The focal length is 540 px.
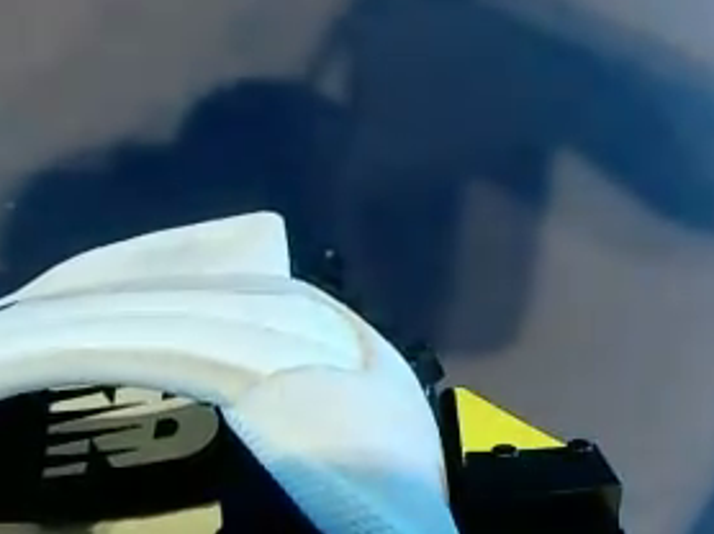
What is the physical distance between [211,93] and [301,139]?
4.0cm

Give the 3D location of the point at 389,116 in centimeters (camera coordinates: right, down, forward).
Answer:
(1.3, -6.2, 21.6)

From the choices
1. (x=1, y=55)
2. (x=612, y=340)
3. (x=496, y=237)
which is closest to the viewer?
(x=1, y=55)

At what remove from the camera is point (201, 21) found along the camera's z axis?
0.192 meters

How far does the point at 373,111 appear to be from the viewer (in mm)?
214

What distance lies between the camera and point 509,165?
0.234 meters

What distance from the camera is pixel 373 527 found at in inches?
2.66

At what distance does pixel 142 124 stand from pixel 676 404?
0.327m

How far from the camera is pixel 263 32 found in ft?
0.651

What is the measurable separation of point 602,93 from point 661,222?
0.264ft

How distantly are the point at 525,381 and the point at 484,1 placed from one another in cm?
18.2

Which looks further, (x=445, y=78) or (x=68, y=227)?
(x=445, y=78)

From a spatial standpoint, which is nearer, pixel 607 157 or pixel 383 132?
pixel 383 132

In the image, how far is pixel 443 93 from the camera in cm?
22.1

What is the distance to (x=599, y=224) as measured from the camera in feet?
0.825

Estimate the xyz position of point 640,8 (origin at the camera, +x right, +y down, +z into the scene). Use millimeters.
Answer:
(153, -139, 241)

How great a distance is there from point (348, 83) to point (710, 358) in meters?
0.278

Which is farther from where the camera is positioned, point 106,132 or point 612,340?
point 612,340

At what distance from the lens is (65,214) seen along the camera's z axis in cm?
19.0

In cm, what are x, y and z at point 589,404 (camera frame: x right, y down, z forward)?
(12.2, 7.7, 26.6)

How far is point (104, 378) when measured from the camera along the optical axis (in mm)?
83

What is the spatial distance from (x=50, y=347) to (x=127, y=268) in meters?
0.052

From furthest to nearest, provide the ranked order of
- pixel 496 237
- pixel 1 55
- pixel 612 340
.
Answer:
pixel 612 340, pixel 496 237, pixel 1 55
